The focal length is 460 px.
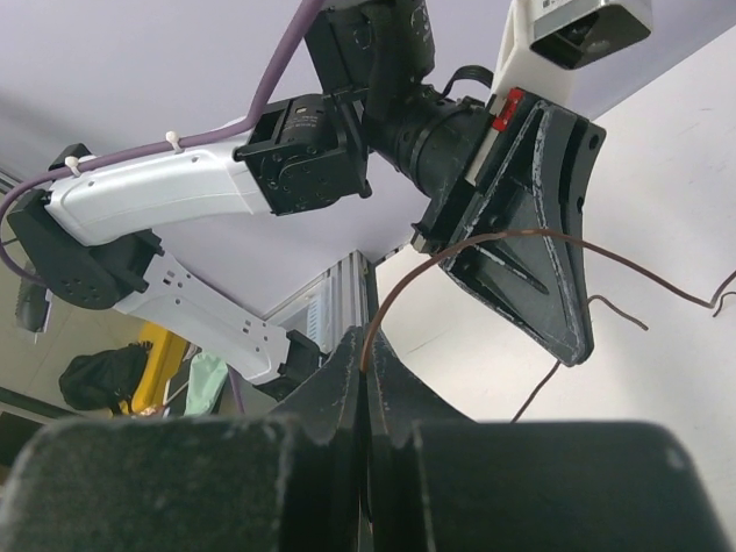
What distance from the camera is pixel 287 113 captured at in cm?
31.4

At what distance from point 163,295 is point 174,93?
1.147 feet

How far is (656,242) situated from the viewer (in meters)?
0.47

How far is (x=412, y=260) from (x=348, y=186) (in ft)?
1.44

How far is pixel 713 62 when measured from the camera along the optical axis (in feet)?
1.78

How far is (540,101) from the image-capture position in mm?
210

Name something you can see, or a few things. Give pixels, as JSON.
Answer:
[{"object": "purple hose", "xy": [279, 65]}, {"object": "white zip tie", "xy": [172, 141]}]

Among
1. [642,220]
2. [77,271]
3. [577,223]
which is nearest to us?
[577,223]

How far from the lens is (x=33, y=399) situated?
2335 mm

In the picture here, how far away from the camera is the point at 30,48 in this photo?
593 mm

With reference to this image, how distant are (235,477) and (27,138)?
0.85m

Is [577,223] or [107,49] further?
[107,49]

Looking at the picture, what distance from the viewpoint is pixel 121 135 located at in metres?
0.68

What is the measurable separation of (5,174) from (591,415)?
2.882ft

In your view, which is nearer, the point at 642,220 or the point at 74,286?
the point at 74,286

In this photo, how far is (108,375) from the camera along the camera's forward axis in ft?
8.32

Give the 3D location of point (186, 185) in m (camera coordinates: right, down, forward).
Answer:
(-0.131, -0.065, 0.327)

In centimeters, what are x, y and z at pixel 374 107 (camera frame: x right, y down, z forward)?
(0.4, -10.4, 28.0)
